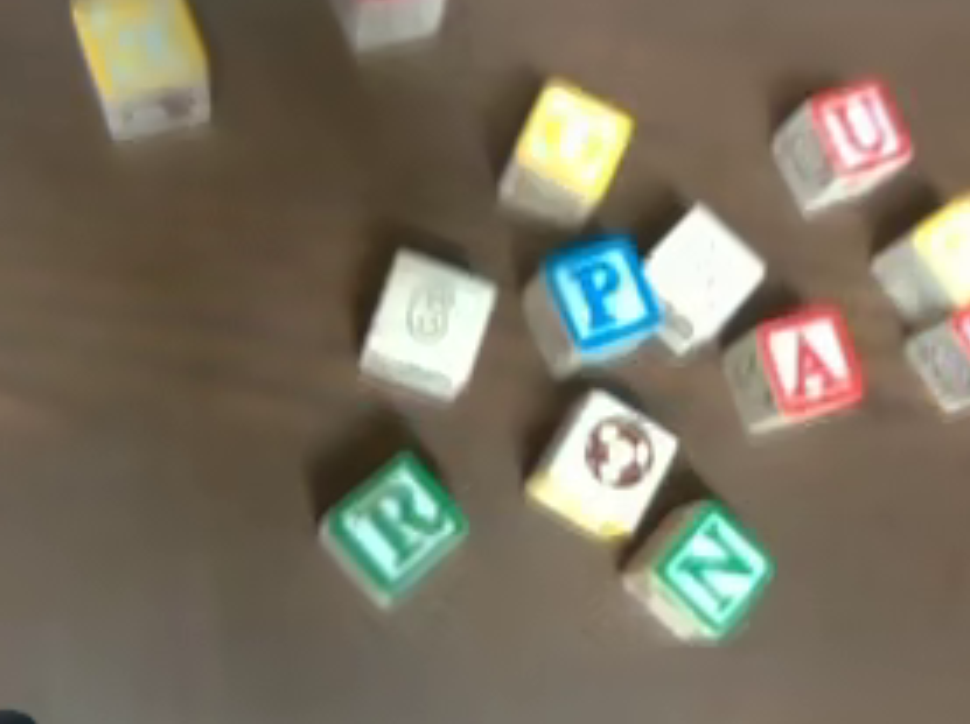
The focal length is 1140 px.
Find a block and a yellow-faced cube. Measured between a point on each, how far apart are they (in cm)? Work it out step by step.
Block: at (134, 15), depth ≈ 31.5 cm
Yellow-faced cube: at (576, 131), depth ≈ 34.5 cm
Difference in the image plane ≈ 12.5 cm
Depth difference = 34.5 - 31.5 = 3.0 cm
Straight-line distance = √(difference in the image plane² + depth difference²) = √(12.5² + 3.0²) = 12.9 cm
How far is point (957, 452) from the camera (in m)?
0.39
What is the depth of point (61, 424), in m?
0.32
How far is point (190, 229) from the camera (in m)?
0.34
